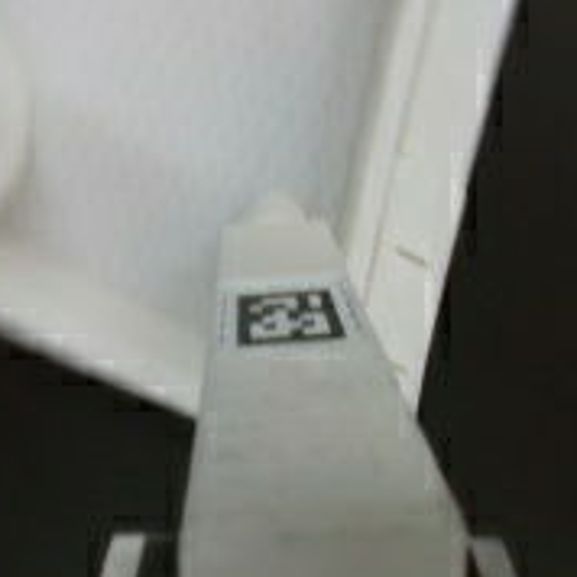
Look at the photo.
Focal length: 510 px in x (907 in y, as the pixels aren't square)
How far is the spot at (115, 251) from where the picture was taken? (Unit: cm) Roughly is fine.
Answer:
18 centimeters
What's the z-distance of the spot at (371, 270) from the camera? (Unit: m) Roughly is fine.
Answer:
0.16 meters
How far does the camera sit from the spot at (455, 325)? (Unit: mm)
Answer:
190 millimeters
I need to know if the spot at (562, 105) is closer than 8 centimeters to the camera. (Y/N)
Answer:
N
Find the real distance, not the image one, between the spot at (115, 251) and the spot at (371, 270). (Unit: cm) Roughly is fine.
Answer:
9 centimeters
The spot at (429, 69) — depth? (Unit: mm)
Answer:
149 millimeters
